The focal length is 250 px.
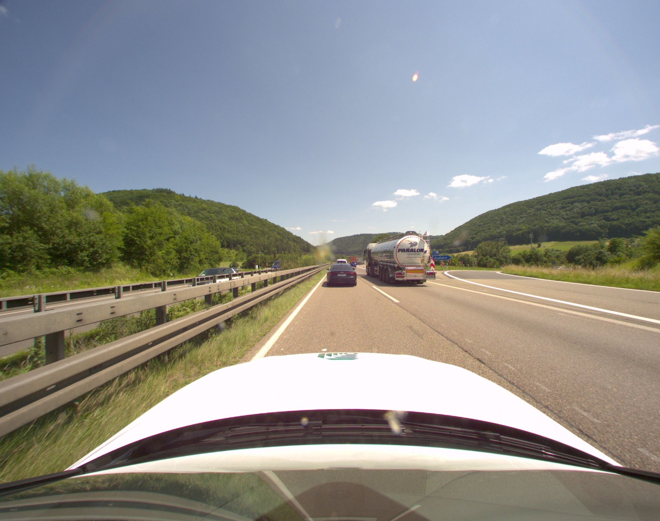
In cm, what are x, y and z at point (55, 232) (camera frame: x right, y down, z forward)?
(-2547, -239, 2252)

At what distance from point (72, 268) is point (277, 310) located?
29510 mm

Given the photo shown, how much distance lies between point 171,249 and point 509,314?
39.9 meters

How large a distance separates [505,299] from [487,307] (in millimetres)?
1969

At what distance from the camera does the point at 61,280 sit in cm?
2225

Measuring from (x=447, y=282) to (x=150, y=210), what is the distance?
37931mm

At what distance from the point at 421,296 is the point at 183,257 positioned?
3909 centimetres

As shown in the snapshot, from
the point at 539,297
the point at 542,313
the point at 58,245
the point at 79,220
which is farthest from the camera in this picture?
the point at 79,220

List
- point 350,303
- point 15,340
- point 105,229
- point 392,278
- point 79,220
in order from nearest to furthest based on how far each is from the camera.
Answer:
point 15,340, point 350,303, point 392,278, point 79,220, point 105,229

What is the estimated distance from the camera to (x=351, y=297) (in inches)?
414

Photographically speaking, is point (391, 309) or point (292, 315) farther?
point (391, 309)

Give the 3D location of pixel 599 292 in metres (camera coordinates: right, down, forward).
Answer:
(11.72, 1.48, 10.95)

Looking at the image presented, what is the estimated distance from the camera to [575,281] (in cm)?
1648

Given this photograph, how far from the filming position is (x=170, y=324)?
3.52m

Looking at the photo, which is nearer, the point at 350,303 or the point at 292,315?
the point at 292,315

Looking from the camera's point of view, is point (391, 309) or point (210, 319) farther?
point (391, 309)

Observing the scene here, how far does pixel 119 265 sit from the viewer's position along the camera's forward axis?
30.6 m

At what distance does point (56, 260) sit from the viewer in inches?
939

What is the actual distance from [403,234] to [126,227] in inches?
1519

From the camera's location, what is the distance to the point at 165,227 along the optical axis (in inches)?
1562

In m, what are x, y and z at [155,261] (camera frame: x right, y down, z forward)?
(-23.93, 0.38, 32.98)

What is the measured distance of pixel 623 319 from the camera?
5854 millimetres

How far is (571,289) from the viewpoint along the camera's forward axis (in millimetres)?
12263
